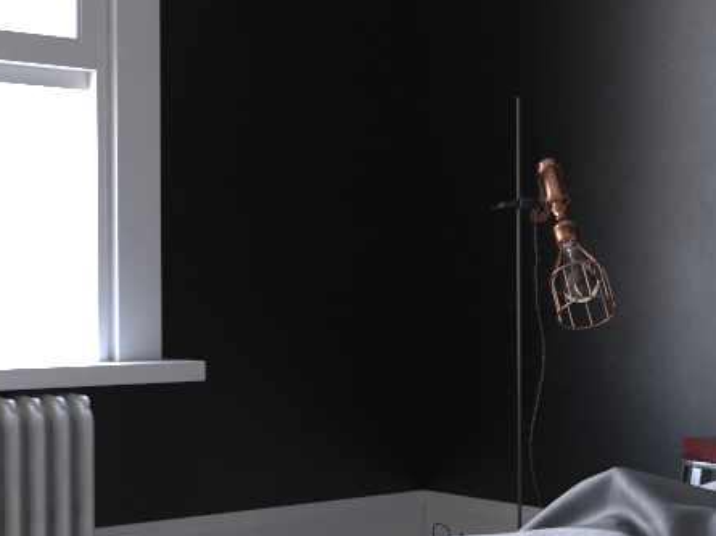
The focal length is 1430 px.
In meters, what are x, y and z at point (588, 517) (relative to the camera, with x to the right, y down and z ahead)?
(0.42, 0.46, 2.69)

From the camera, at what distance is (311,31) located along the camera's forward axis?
18.3 ft

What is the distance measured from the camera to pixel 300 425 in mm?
5493

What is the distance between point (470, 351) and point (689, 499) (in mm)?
3220

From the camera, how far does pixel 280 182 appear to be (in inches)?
215

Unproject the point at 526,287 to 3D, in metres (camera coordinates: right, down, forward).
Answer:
(0.64, 0.08, 5.52)

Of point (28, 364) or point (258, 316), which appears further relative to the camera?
point (258, 316)

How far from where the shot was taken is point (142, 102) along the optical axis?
488 cm

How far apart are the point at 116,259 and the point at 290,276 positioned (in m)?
0.88

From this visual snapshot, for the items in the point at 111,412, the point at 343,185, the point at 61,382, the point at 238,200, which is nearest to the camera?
the point at 61,382

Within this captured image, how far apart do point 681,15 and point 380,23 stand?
1276 millimetres

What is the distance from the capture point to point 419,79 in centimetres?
594

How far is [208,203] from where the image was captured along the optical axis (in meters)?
5.22

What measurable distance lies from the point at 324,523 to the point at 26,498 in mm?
1499

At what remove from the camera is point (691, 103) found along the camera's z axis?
4.99m

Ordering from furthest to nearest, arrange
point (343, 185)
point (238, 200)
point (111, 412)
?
1. point (343, 185)
2. point (238, 200)
3. point (111, 412)

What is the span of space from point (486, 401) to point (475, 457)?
0.77 feet

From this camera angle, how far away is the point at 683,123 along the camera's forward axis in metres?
5.01

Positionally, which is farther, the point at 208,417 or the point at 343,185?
the point at 343,185

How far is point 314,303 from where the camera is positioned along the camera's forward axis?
555 centimetres

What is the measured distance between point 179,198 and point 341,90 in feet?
2.95

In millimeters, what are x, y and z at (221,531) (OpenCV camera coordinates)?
(-503, 973, 5210)

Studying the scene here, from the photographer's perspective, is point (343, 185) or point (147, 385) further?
point (343, 185)
